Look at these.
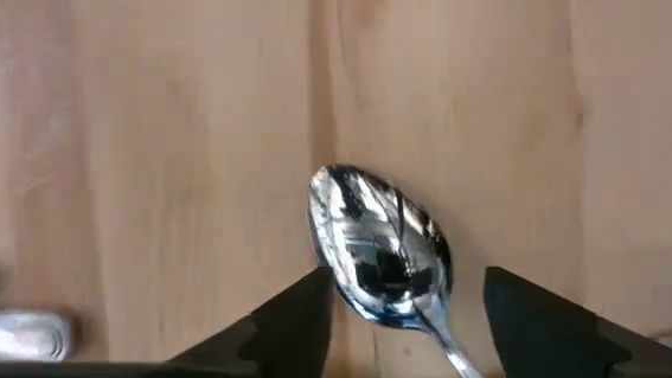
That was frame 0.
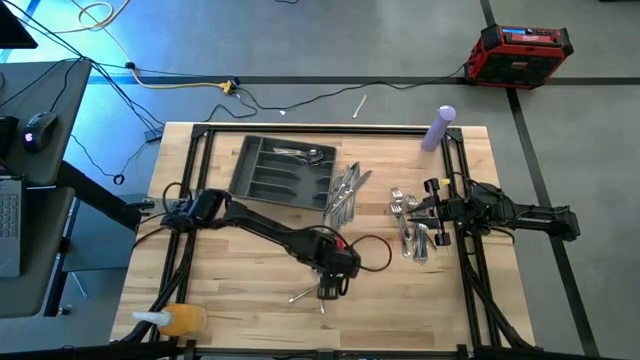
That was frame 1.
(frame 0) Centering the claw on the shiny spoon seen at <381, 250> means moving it 0.9 cm left and 0.1 cm up.
